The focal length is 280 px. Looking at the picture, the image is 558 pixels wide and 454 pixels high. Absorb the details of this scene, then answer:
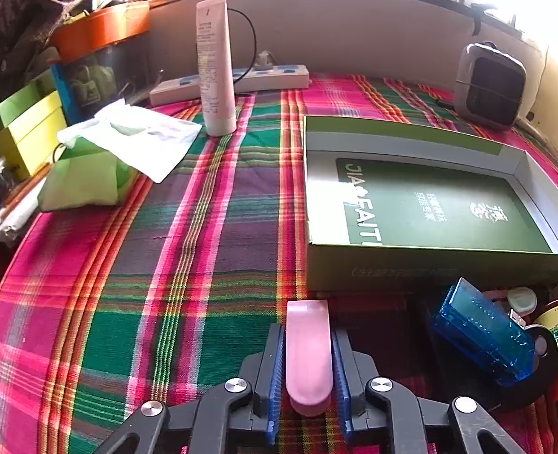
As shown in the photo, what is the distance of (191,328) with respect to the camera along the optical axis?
0.13 meters

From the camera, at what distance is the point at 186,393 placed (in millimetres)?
105

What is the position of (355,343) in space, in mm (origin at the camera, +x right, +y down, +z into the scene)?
(36, 55, 119)

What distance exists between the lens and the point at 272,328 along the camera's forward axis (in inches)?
4.39

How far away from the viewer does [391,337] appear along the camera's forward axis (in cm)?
11.9

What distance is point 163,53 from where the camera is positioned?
0.50 m

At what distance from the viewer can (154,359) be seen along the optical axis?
117 mm

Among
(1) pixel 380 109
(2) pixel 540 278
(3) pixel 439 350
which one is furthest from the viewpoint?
(1) pixel 380 109

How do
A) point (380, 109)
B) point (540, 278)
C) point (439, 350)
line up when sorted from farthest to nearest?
point (380, 109), point (540, 278), point (439, 350)

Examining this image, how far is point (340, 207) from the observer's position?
184 mm

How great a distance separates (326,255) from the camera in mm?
118

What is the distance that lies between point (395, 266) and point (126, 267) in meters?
0.16

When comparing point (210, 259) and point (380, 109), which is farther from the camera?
point (380, 109)

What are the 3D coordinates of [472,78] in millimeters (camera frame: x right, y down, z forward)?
(277, -234, 294)

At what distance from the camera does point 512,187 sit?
20.9cm

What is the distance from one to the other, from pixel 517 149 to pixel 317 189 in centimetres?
22.7

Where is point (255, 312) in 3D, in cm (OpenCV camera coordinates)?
(-1.2, 4.3, 13.4)

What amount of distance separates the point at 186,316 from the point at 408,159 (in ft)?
0.72

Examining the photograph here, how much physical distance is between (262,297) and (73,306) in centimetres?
12.9

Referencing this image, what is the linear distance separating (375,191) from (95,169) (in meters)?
0.22

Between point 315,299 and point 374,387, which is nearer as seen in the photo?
point 374,387

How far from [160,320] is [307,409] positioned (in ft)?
0.29

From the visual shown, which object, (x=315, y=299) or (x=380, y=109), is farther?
(x=380, y=109)
